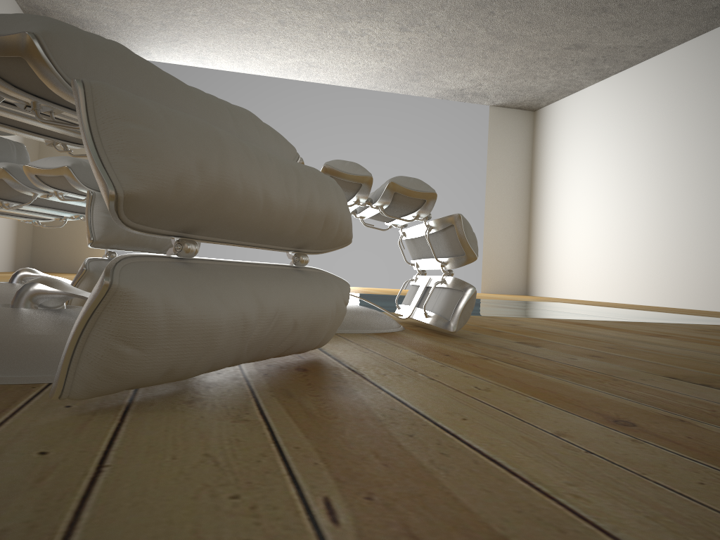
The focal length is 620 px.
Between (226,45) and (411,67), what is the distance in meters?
1.99

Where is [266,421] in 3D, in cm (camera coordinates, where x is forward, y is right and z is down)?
(57, -8, 15)

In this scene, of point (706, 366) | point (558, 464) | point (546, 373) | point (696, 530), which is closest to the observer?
point (696, 530)

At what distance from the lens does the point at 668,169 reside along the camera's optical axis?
5.86 meters

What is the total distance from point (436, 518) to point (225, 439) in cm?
21

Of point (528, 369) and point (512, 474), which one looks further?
point (528, 369)

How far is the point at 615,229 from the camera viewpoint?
655cm

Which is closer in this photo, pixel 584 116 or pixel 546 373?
pixel 546 373

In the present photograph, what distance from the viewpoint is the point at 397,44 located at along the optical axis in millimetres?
6185

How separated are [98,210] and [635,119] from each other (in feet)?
20.1

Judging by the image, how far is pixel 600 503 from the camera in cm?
40

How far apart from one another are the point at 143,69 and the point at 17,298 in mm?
404

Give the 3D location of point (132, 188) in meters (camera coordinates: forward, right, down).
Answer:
(0.54, -0.20, -0.05)

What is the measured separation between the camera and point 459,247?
1518 millimetres

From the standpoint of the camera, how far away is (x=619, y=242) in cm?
647

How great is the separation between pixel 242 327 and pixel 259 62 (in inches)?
263

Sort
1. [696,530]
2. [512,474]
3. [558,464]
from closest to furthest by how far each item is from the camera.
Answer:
[696,530], [512,474], [558,464]

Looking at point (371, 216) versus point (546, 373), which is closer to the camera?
point (546, 373)

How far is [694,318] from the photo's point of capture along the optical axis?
3507 mm

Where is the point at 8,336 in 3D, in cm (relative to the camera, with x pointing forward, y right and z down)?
(74, -42, 10)

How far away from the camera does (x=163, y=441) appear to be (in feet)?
1.59

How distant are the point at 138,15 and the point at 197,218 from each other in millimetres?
5886

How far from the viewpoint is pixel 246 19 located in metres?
5.76
